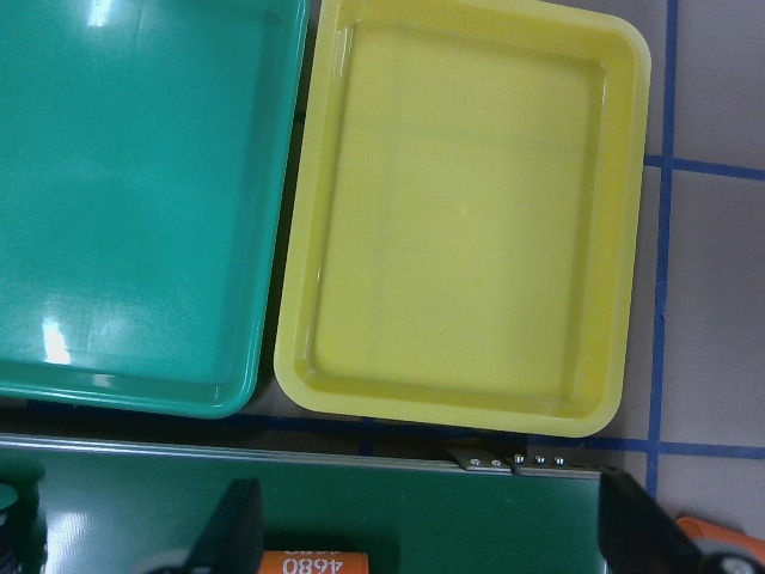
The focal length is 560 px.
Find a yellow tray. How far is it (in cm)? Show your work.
Pixel: (458, 281)
Opposite edges: (298, 192), (634, 227)
Span in the image = √((634 - 298)² + (227 - 192)²) = 338 px
Physical span ≈ 26.0 cm
Depth = focal length · physical span / span in the image = 560 · 26.0 / 338 = 43.1 cm
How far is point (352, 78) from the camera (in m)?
0.439
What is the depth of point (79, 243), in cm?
41.0
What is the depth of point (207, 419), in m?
0.393
